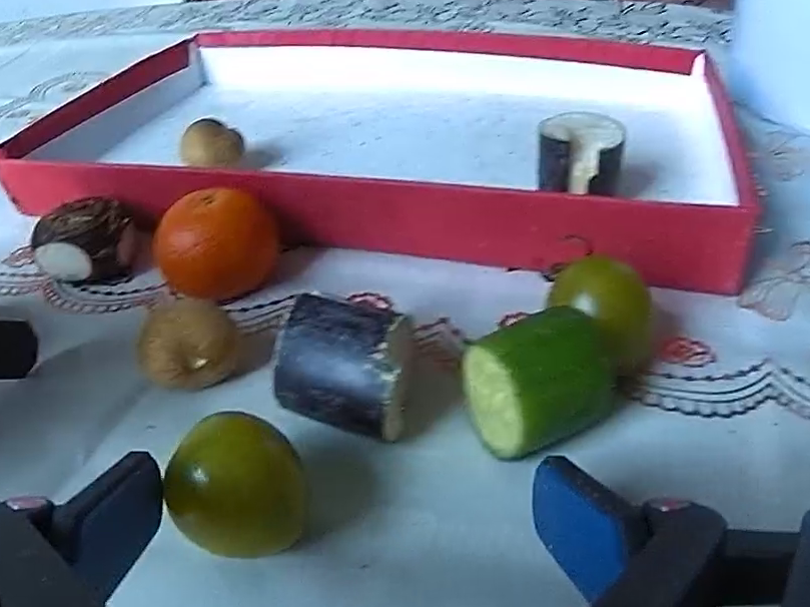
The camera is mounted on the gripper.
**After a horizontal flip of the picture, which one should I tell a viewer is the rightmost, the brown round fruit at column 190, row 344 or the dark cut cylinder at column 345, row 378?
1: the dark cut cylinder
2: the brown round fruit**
2

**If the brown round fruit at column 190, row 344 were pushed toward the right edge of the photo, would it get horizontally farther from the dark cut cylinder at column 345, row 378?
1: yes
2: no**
2

